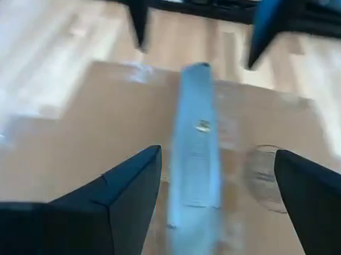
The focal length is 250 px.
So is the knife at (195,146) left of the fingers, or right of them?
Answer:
left
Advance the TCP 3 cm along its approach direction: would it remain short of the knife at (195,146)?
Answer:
yes
